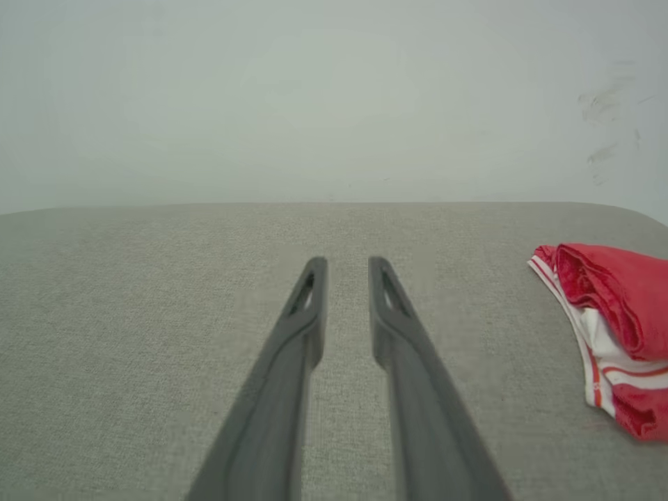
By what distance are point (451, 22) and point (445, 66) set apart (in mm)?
61

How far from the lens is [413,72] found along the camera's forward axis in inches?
21.43

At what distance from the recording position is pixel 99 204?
77.3 cm

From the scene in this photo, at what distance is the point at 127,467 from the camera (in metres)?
0.195

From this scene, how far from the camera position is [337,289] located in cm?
30.2

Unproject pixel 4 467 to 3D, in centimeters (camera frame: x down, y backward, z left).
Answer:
(13.2, -19.8, 19.9)

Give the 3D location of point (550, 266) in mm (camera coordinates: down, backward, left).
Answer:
(14, -301, -197)

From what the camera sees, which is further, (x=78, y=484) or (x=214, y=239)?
(x=214, y=239)

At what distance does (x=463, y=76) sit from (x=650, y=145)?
341 mm

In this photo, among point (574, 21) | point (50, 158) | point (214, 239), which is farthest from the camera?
point (50, 158)

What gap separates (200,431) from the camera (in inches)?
8.14

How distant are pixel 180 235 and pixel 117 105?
0.414 metres

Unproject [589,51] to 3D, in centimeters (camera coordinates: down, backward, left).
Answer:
(-30.4, -48.8, -39.0)

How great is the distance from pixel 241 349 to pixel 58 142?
754mm

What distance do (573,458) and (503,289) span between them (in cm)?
13.9

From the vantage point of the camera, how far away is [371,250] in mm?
353

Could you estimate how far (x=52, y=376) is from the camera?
248 mm

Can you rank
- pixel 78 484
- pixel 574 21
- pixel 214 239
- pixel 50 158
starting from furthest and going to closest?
pixel 50 158, pixel 574 21, pixel 214 239, pixel 78 484

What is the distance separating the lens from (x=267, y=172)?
666 mm

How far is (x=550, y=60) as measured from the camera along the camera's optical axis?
503 millimetres

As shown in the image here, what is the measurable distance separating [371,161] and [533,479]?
1.766 feet

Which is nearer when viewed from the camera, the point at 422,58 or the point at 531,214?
the point at 531,214
